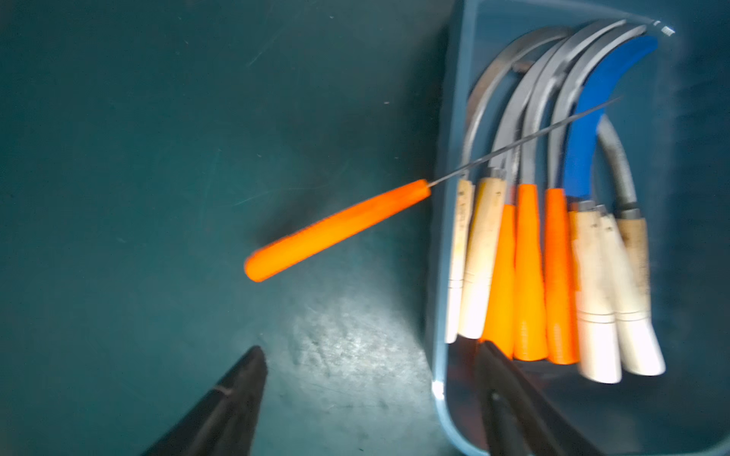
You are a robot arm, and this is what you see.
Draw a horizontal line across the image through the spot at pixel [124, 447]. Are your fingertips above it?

yes

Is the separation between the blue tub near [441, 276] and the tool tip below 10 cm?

yes

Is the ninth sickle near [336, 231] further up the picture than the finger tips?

yes

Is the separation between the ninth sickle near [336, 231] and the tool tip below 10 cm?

yes

